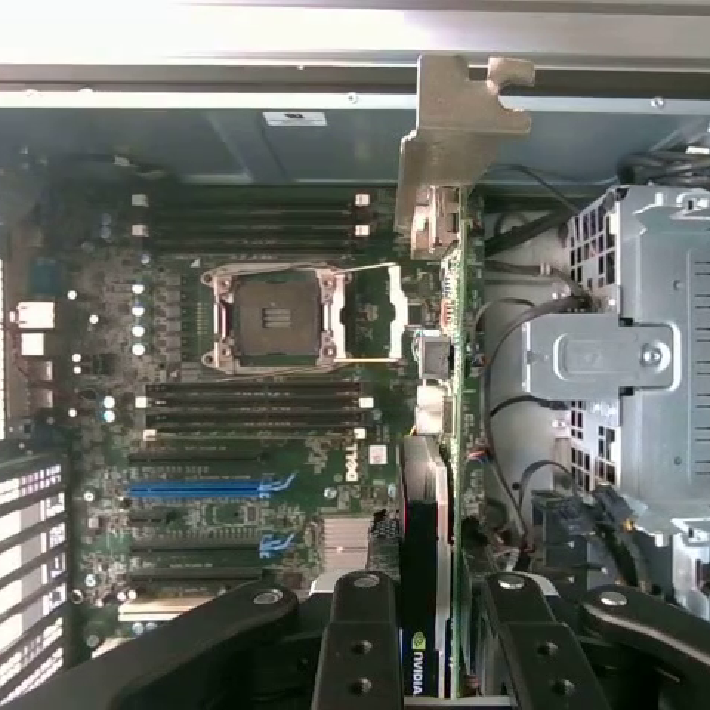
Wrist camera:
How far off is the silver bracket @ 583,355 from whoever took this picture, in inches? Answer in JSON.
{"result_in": 13}
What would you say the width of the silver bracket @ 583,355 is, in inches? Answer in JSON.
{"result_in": 2}
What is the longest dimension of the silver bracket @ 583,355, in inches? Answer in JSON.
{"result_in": 3}
